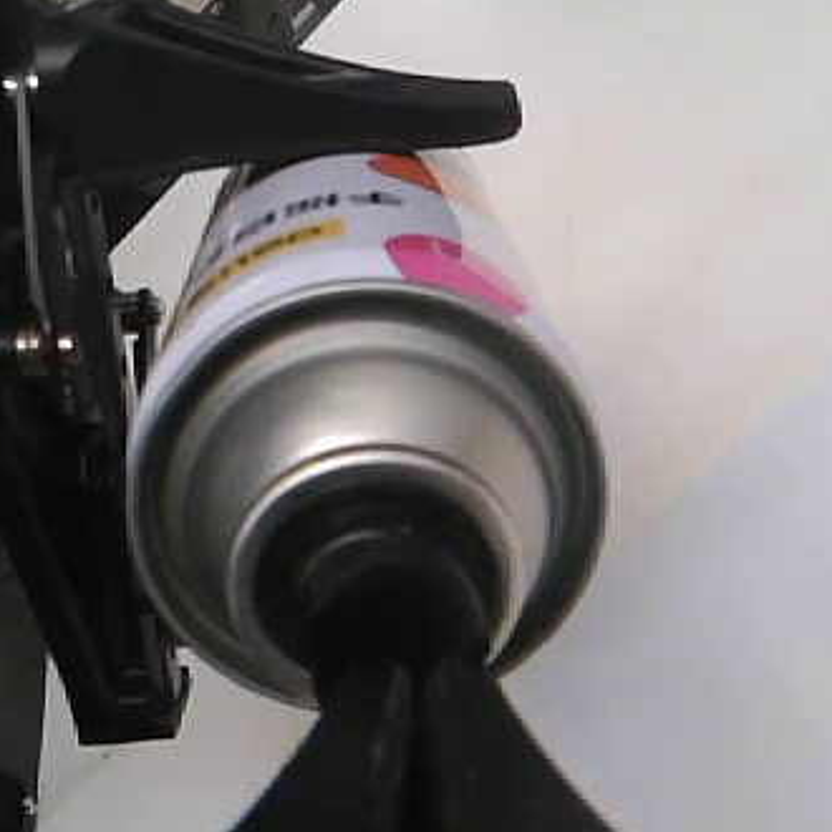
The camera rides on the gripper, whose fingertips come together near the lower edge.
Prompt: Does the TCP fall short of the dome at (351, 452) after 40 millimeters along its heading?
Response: no

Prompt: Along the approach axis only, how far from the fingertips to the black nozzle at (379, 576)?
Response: about 1.2 centimeters

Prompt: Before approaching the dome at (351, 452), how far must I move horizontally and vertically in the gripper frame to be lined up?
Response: left by 0.6 centimeters and up by 2.9 centimeters

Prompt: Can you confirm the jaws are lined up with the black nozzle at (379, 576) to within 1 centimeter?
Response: no

